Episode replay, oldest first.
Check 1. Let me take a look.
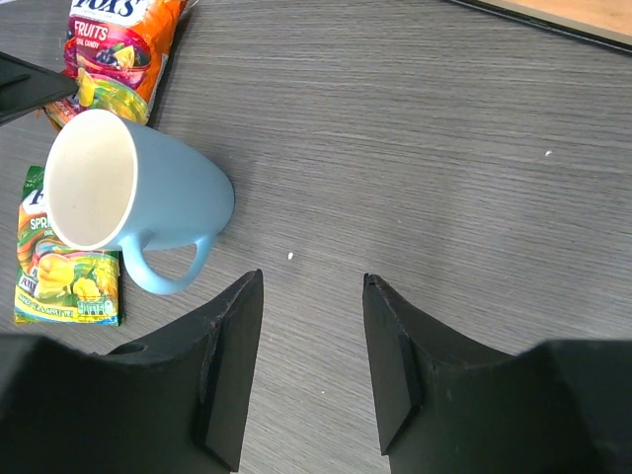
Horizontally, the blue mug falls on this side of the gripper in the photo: left
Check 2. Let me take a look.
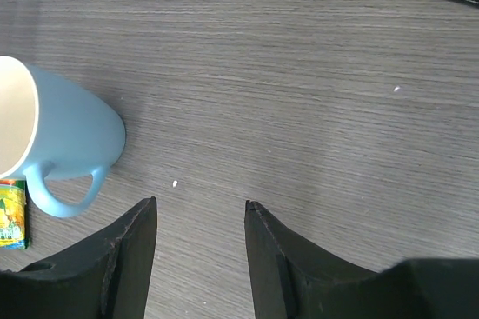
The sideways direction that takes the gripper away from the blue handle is right.
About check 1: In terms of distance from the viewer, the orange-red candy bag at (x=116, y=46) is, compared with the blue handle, farther.
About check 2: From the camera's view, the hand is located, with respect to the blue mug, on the right.
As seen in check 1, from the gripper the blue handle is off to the left.
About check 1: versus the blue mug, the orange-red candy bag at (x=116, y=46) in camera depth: farther
